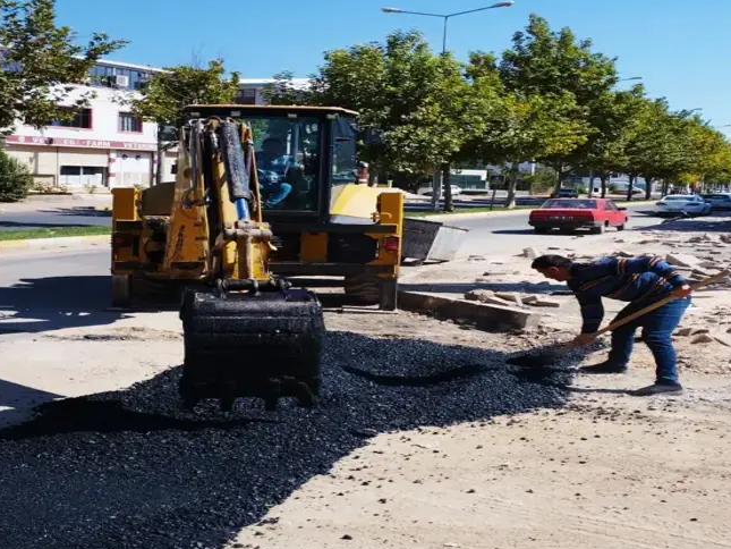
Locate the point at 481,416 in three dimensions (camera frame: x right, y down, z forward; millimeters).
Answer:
(811, 998, 7013)

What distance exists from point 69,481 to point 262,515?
113 cm

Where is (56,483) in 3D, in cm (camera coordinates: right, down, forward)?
(-164, 111, 527)

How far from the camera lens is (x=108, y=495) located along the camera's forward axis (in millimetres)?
5129

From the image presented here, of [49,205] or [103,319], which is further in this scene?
[49,205]

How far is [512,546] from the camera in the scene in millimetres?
4645

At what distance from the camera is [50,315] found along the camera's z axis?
11.1 m

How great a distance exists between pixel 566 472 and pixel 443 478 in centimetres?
72

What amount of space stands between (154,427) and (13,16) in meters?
14.8

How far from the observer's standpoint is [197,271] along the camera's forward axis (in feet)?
28.3

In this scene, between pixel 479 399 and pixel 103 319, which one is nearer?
pixel 479 399

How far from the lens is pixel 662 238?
30.7m

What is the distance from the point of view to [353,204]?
12.2 m

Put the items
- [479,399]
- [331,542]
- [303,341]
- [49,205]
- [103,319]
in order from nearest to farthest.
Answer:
[331,542] → [303,341] → [479,399] → [103,319] → [49,205]

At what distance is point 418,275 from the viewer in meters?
17.0

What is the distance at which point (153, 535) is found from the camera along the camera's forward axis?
180 inches

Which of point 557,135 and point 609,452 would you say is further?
point 557,135

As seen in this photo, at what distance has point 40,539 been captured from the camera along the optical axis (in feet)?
14.7

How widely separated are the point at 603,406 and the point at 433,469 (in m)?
2.16

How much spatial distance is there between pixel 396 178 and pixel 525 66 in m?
13.6

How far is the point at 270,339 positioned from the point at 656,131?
210 ft

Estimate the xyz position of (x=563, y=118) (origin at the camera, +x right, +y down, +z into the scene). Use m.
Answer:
(9.36, -7.36, 47.19)

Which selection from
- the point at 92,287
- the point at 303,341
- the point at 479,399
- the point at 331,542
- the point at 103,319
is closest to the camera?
the point at 331,542
